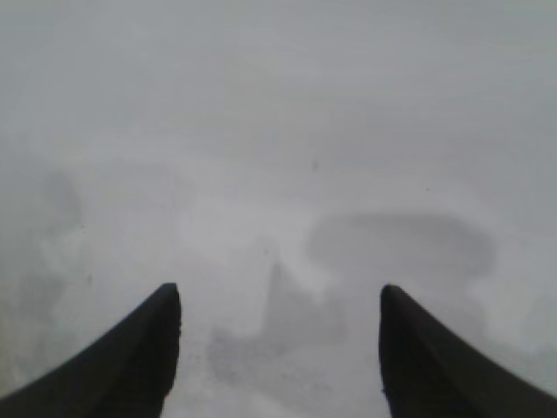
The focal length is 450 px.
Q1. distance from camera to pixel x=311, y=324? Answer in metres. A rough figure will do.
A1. 0.21 m.

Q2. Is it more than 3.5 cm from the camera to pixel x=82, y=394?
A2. Yes.

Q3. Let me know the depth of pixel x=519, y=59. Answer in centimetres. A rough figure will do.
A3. 21 cm.

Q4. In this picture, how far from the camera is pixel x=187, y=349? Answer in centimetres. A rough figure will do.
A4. 23 cm.

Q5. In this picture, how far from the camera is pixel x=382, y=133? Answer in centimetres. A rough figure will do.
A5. 22 cm.

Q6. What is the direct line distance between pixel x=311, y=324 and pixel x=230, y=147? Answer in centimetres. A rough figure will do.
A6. 10 cm.

